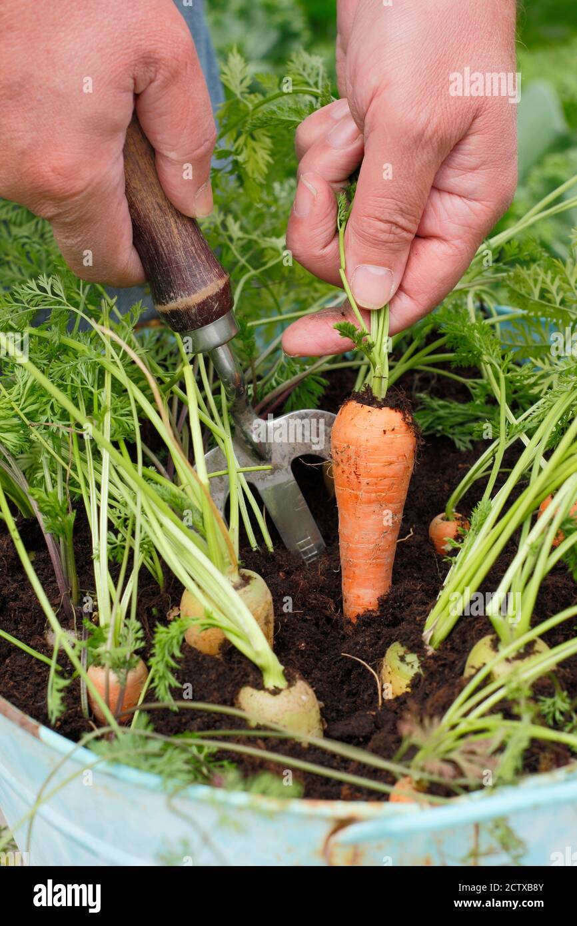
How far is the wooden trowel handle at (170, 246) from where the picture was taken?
about 51.7 centimetres
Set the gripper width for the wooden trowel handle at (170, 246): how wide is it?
about 2.8 centimetres
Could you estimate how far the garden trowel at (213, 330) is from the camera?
about 53.4 centimetres
